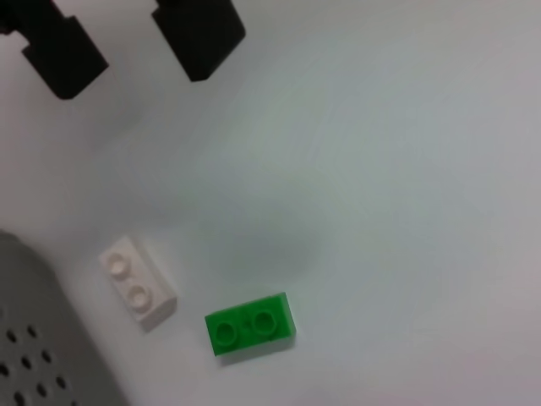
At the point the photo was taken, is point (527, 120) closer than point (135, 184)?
Yes

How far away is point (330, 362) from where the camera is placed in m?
0.192

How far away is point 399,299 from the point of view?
7.40 inches

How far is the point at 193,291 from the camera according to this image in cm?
20.7

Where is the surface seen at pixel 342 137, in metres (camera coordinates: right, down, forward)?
(0.030, -0.026, 0.196)

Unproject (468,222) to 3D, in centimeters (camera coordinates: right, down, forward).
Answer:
(7.2, 0.6, 18.4)

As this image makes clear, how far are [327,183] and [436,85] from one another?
53 millimetres

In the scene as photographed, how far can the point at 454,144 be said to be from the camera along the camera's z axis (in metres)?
0.187

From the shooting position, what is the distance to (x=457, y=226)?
0.606 feet

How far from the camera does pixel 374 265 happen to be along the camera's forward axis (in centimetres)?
19.1

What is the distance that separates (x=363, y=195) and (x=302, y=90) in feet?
0.156

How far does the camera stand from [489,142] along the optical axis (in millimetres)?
184

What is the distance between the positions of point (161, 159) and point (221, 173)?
0.089 feet

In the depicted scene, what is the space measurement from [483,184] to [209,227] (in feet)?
0.339

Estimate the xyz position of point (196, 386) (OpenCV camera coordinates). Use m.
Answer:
(-0.027, 0.071, 0.204)

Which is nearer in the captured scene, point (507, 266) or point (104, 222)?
point (507, 266)

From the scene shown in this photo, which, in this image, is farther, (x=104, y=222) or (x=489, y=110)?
(x=104, y=222)

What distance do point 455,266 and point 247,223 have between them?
0.078 meters

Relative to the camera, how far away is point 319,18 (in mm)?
201

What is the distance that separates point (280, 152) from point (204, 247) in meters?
0.048

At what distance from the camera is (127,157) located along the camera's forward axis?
217 mm
